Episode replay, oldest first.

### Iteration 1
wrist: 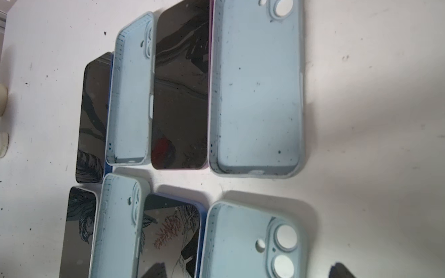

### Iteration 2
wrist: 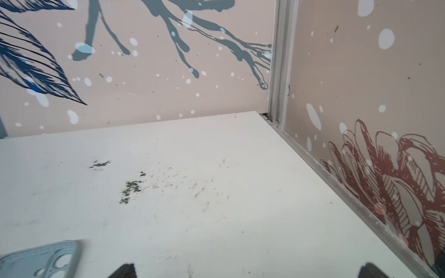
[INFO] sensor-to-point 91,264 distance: 24.3 cm.
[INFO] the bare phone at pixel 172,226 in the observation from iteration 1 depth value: 19.4 cm.
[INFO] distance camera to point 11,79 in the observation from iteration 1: 57.0 cm.
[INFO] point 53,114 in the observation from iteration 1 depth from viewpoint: 39.7 cm.
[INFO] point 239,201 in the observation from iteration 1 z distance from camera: 16.4 cm.
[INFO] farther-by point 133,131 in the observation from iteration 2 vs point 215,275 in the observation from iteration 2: 26.9 cm.
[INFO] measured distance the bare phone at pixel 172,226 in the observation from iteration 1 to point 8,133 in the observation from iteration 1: 52.0 cm.
